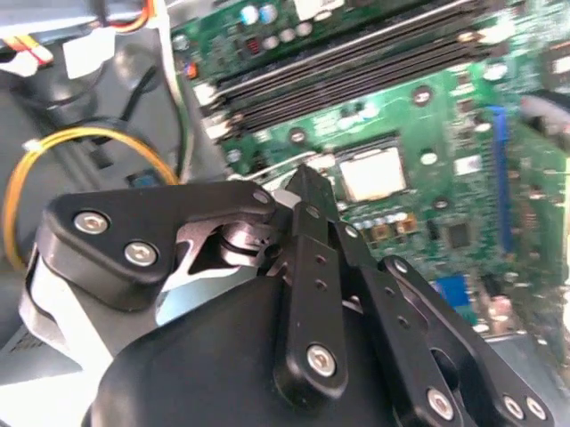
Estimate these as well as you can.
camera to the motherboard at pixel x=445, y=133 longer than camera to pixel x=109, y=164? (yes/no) No
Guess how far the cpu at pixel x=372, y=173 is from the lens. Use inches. I'd estimate 8.7 in.
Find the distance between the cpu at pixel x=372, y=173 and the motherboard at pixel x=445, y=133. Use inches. I get 1.9 in.
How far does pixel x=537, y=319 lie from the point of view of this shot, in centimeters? Approximately 22.3 cm.
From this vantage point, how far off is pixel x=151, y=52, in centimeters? It's 21.2 cm away.
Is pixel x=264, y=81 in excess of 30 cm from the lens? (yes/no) No
